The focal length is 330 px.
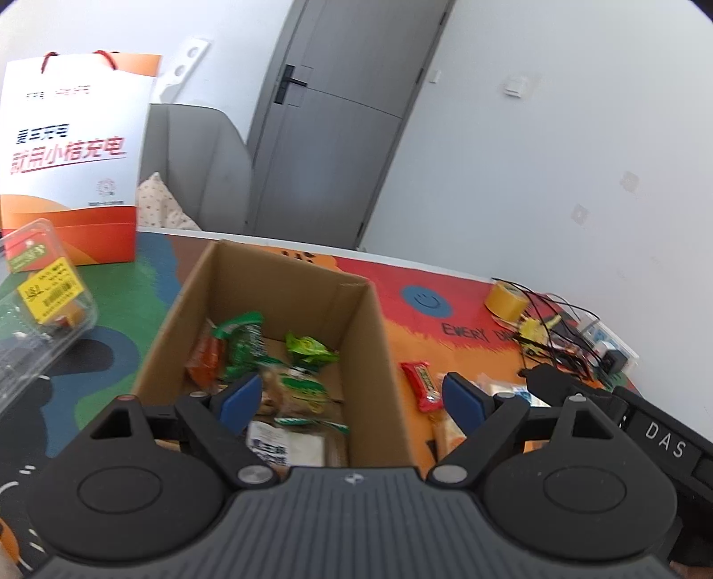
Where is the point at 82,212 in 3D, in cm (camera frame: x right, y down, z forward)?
(-32.2, -10.3, 28.6)

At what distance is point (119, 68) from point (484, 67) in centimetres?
151.5

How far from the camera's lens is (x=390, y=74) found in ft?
5.210

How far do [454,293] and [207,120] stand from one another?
0.781 metres

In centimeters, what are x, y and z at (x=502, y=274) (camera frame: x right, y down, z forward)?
(52.8, -8.6, 108.5)

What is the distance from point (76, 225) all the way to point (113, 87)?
0.169 m

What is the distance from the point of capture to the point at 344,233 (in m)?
2.163

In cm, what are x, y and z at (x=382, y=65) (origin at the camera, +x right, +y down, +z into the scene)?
(16.8, -133.0, 154.7)

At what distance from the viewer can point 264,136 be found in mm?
1636

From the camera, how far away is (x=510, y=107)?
104.9 centimetres

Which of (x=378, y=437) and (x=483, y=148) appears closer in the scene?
(x=378, y=437)

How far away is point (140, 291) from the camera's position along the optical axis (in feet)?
1.093

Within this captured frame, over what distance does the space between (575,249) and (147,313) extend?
3.357ft

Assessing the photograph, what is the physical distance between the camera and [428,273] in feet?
2.103

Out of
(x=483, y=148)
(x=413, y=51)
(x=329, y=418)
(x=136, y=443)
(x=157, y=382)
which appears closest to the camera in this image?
(x=136, y=443)

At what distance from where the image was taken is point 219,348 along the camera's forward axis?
262 mm

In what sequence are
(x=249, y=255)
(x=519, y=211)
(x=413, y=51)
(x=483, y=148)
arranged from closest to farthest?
(x=249, y=255) < (x=519, y=211) < (x=483, y=148) < (x=413, y=51)

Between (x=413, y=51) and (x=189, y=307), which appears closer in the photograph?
(x=189, y=307)

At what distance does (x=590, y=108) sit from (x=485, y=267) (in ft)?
2.343

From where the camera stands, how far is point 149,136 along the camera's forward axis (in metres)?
0.658

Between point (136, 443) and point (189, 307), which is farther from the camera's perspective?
point (189, 307)

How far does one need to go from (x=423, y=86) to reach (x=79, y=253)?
1946 mm

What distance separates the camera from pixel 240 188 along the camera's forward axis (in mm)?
850
